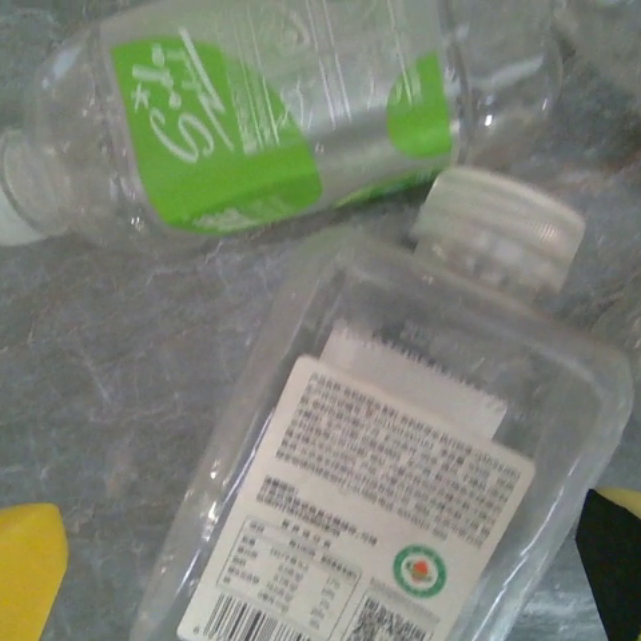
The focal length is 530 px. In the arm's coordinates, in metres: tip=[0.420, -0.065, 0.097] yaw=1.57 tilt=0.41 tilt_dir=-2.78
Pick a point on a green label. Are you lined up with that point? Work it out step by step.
Green label: pixel (226, 163)
Where the gripper would land: (341, 456)
Gap right in the image ≈ -0.024 m
Gap up in the image ≈ 0.069 m
Image right, in the arm's axes = (cos(yaw), sin(yaw)) = (cos(1.57), sin(1.57)) = (0.001, 1.000)
Image up, in the arm's axes = (-sin(yaw), cos(yaw)) = (-1.000, 0.001)
Move = gap right × image right + gap up × image up = -0.024 × (0.001, 1.000) + 0.069 × (-1.000, 0.001) = (-0.069, -0.024) m
Target = tip + move = (0.420, -0.065) + (-0.069, -0.024) = (0.351, -0.089) m
Length of the move = √((-0.069)² + (-0.024)²) = 0.073 m
Lined up (within 0.02 m)? 0.073 ≥ 0.02, so no
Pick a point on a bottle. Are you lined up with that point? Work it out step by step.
Bottle: pixel (190, 119)
Where the gripper would land: (341, 456)
Gap right in the image ≈ -0.032 m
Gap up in the image ≈ 0.079 m
Image right, in the arm's axes = (cos(yaw), sin(yaw)) = (cos(1.57), sin(1.57)) = (0.001, 1.000)
Image up, in the arm's axes = (-sin(yaw), cos(yaw)) = (-1.000, 0.001)
Move = gap right × image right + gap up × image up = -0.032 × (0.001, 1.000) + 0.079 × (-1.000, 0.001) = (-0.079, -0.032) m
Target = tip + move = (0.420, -0.065) + (-0.079, -0.032) = (0.341, -0.097) m
Length of the move = √((-0.079)² + (-0.032)²) = 0.085 m
Lined up (within 0.02 m)? 0.085 ≥ 0.02, so no
